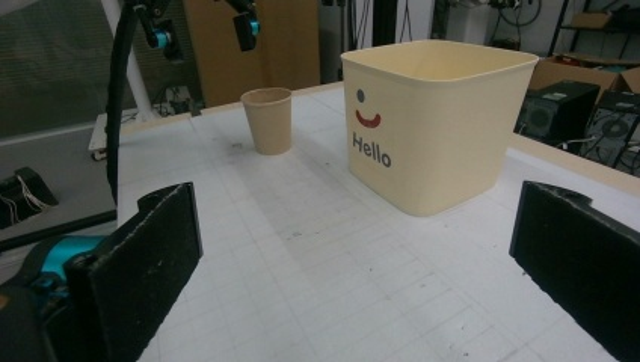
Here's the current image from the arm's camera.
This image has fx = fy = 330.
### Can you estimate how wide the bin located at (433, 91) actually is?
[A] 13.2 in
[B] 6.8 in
B

